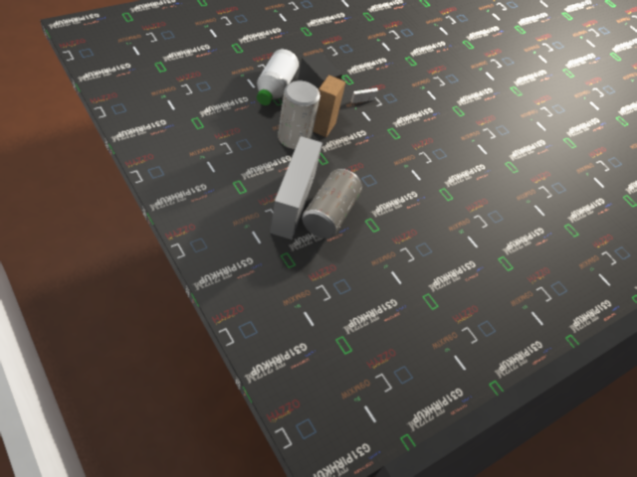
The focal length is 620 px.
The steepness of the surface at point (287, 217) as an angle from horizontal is 90 deg.
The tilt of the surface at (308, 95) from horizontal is 1 deg.
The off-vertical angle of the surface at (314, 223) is 0 deg.
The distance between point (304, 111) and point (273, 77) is 158 millimetres.
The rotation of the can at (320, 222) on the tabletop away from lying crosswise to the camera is 64 deg.
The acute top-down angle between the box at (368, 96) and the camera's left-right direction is 21 deg.
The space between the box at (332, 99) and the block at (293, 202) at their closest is 109 millimetres.
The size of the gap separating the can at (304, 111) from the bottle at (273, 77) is 52 millimetres.
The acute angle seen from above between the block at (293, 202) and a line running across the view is 76 deg.
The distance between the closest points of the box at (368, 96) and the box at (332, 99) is 77 millimetres.
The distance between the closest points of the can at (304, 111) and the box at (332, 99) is 9 millimetres.
